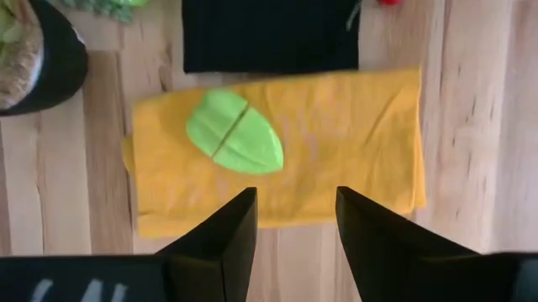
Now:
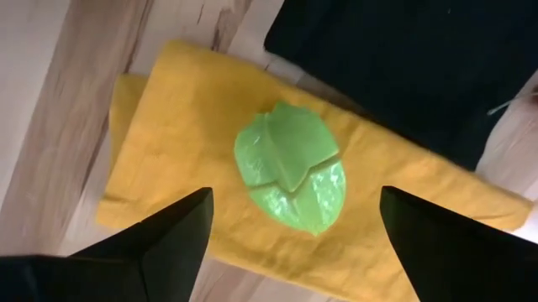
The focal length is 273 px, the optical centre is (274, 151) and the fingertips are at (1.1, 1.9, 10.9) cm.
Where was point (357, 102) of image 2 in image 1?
[261, 71]
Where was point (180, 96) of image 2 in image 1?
[153, 128]
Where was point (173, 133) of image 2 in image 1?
[161, 152]
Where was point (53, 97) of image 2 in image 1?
[94, 173]
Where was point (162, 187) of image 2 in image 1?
[172, 192]
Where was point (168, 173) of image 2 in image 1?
[171, 181]
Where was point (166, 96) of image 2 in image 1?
[146, 132]
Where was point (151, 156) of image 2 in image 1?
[154, 174]
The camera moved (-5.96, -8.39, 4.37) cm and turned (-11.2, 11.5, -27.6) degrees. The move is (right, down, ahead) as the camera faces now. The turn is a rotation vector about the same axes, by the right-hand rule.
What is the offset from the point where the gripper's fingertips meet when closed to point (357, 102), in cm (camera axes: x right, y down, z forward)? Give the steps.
Same point in image 1: (261, 71)
Lens distortion: small
With the camera's turn undone = (261, 71) rotated by (11.2, -11.5, 27.6) degrees = (260, -1)
Disparity in y = -1 - 102 = -103 px
Pixels from centre = -1 - 151 = -152 px
Depth = (focal length * move down - pixels from centre * move ahead) / disparity = (273 * (-8.39) - (-152) * 4.37) / (-103) = (-2290.47 - (-664.24)) / (-103) = -1626.23 / (-103) = 15.8 cm
Right of the camera = (x - centre x) * depth / focal length = (357 - 274) * 15.8 / 273 = 4.8 cm
Down from the camera = (y - centre y) * depth / focal length = (102 - 151) * 15.8 / 273 = -2.8 cm
From the fingertips = (right, down, depth) - fingertips = (4.8, -2.8, 15.8) - (1.1, 1.9, 10.9) = (3.7, -4.7, 4.9) cm
If I closed now, would that point be between the fingertips? no
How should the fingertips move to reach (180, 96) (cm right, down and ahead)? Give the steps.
Same point in image 1: (153, 128)
Lens distortion: small
With the camera's turn undone = (153, 128) rotated by (11.2, -11.5, 27.6) degrees = (116, -10)
Disparity in y = -10 - 96 = -106 px
Pixels from centre = -10 - 151 = -161 px
Depth = (focal length * move down - pixels from centre * move ahead) / disparity = (273 * (-8.39) - (-161) * 4.37) / (-106) = (-2290.47 - (-703.57)) / (-106) = -1586.9 / (-106) = 15.0 cm
Right of the camera = (x - centre x) * depth / focal length = (180 - 274) * 15.0 / 273 = -5.2 cm
Down from the camera = (y - centre y) * depth / focal length = (96 - 151) * 15.0 / 273 = -3.0 cm
From the fingertips = (right, down, depth) - fingertips = (-5.2, -3.0, 15.0) - (1.1, 1.9, 10.9) = (-6.3, -4.9, 4.1) cm
If I closed now, would that point be between the fingertips? no
